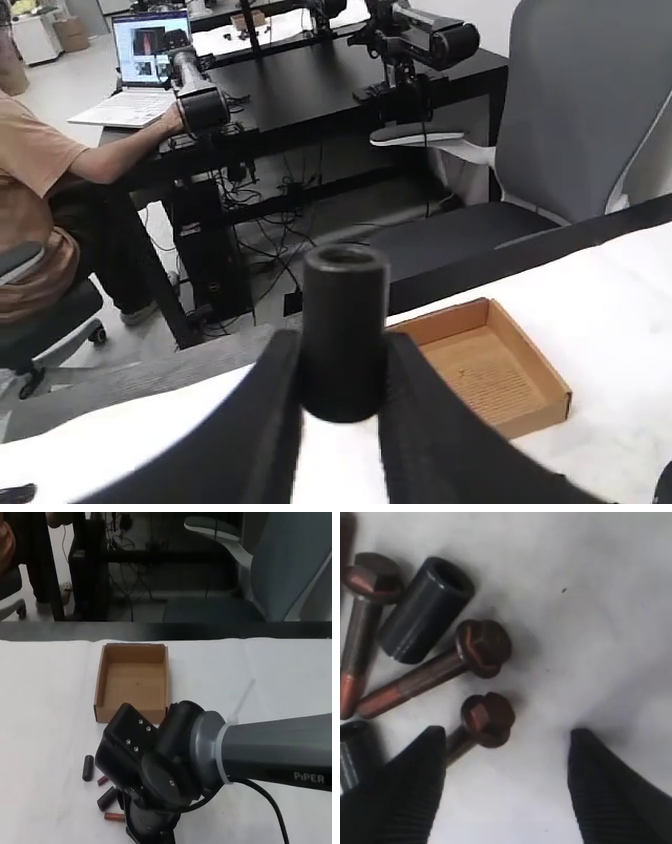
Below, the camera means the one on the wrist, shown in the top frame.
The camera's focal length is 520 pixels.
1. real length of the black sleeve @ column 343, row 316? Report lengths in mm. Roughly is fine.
36 mm.
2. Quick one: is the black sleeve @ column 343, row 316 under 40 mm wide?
Yes.
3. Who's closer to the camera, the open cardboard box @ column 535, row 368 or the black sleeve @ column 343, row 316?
The black sleeve.
